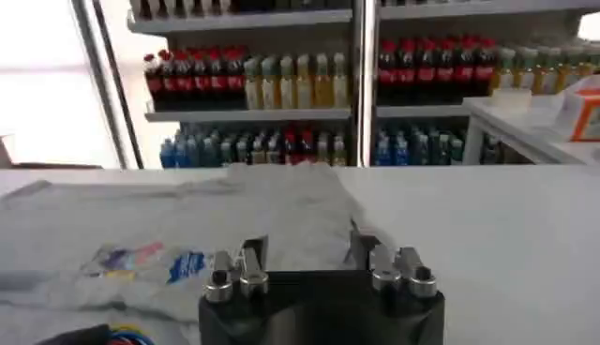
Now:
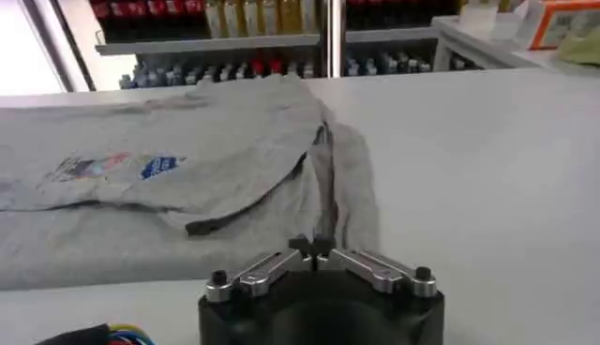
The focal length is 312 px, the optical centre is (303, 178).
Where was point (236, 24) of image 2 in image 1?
[272, 98]
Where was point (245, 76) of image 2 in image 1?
[277, 145]
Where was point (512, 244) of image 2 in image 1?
out of view
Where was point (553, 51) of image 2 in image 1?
[596, 144]
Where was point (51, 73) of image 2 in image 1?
[104, 132]
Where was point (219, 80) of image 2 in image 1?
[252, 150]
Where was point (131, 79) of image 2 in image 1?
[172, 143]
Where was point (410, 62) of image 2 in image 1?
[441, 137]
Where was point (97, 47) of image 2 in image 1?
[146, 114]
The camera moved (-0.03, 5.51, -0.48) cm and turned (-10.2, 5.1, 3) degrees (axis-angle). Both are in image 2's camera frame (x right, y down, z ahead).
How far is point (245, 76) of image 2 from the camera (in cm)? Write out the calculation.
Same point in image 1: (277, 145)
Lens distortion: small
Without the rotation = (277, 145) rotated by (10.2, -5.1, -3) degrees = (244, 89)
Parallax in y = 89 - 76 = 13 px
Pixels from centre = 89 - 178 = -89 px
Depth = (focal length · move down - pixels from centre · move ahead) / parallax = (312 · 5.51 - (-89) · (-0.48)) / 13 = (1719.12 - 42.72) / 13 = 1676.4 / 13 = 129.0 cm
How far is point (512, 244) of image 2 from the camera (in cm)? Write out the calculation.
Same point in image 1: out of view, so can't triangulate
Depth by eye ≈ 22.4 cm
